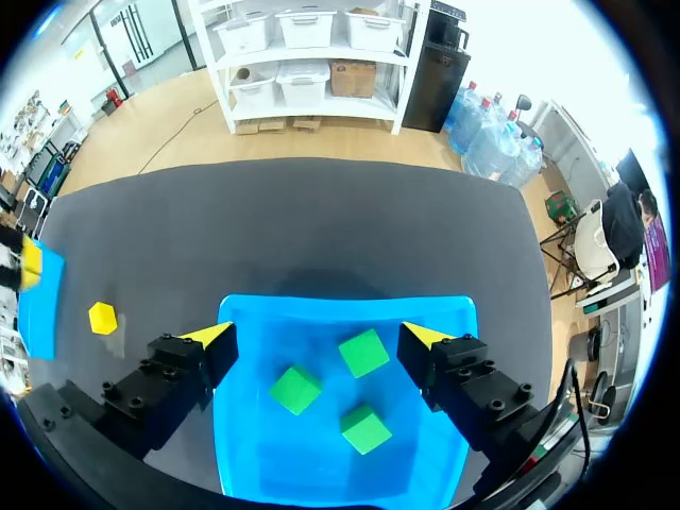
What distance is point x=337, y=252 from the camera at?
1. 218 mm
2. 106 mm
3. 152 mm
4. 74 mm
1
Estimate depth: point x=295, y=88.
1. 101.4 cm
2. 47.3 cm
1
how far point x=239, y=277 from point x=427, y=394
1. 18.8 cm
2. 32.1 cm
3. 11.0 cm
1
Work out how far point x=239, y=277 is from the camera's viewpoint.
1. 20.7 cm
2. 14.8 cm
1
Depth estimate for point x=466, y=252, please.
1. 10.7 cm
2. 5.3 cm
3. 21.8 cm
3
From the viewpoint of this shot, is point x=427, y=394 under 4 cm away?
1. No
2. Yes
1
